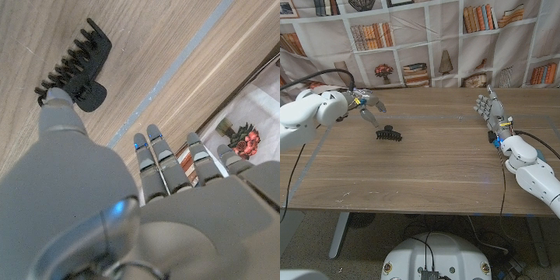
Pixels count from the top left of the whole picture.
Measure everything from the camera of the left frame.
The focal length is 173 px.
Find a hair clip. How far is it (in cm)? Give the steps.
Location: (76, 73)
Edges: (62, 59), (107, 93)
Size in pixels = √((107 − 62)² + (93 − 59)²) = 56 px
Real size ≈ 6.1 cm
Depth = focal length × real size / size in pixels = 173 × 6.1 / 56 = 18.8 cm
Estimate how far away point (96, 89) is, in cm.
19.4
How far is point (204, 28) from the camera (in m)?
0.273
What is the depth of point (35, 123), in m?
0.243
